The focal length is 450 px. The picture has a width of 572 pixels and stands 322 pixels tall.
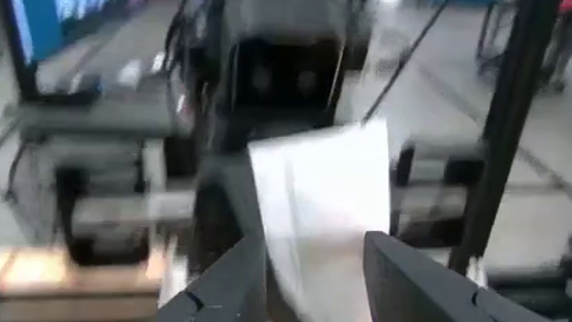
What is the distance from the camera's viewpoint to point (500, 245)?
216.1 cm

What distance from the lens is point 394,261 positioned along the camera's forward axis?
0.284 ft

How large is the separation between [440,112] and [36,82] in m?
3.179

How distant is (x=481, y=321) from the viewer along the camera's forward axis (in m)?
0.063

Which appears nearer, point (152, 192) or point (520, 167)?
point (152, 192)

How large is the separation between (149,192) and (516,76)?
1.541 ft

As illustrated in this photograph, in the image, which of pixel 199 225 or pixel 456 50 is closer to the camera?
pixel 199 225

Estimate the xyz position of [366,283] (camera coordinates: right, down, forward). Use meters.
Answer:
(0.018, 0.028, 0.102)

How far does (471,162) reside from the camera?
0.699 feet

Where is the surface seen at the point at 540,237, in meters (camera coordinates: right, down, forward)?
(1.257, 0.377, 2.236)

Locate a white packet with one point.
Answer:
[323, 192]

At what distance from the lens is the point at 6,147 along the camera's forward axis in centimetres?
275.8

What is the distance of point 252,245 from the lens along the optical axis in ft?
0.315

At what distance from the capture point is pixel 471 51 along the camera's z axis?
5.101 m

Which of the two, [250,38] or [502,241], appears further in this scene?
[502,241]

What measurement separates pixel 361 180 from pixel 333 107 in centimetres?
9.1

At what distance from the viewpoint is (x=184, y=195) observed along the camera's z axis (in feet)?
0.642
